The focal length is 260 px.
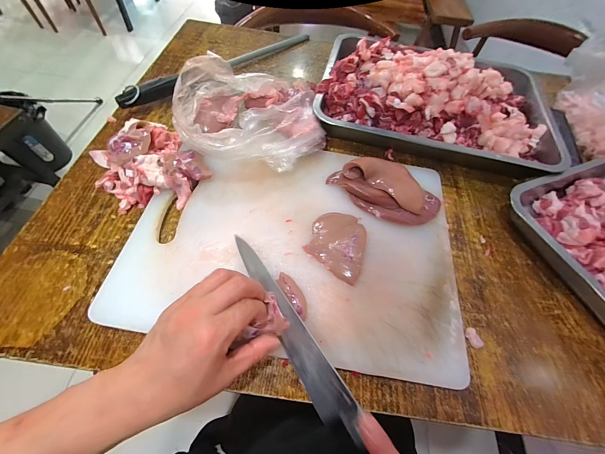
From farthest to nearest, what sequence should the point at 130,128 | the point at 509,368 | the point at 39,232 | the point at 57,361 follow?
the point at 130,128 > the point at 39,232 > the point at 509,368 > the point at 57,361

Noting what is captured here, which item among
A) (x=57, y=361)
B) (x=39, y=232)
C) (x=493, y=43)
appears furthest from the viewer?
(x=493, y=43)

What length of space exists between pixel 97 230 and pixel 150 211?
68 mm

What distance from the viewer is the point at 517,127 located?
38.0 cm

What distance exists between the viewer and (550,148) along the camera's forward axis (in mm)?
402

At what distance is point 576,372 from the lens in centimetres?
27.7

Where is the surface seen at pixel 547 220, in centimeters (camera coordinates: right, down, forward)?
(33.1, -0.9, 34.6)

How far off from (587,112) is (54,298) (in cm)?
83.6

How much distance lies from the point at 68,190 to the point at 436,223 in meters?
0.492

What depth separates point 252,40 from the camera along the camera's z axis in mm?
572

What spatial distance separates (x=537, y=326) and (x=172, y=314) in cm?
39.2

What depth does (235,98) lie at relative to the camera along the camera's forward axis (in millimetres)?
434

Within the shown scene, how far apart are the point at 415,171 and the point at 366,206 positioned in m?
0.124

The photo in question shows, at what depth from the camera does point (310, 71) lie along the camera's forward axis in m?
0.528

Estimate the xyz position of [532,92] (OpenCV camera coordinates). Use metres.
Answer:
(0.420, -0.246, 0.469)

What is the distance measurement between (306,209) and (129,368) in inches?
9.52

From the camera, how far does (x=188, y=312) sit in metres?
0.206

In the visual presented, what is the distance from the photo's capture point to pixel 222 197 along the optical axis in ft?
1.107

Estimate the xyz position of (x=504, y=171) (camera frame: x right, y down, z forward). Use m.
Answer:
(0.327, -0.090, 0.415)

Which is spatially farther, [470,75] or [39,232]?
[470,75]

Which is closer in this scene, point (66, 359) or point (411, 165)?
point (66, 359)

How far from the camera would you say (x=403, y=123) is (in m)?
0.399

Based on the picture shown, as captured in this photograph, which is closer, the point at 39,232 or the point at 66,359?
the point at 66,359
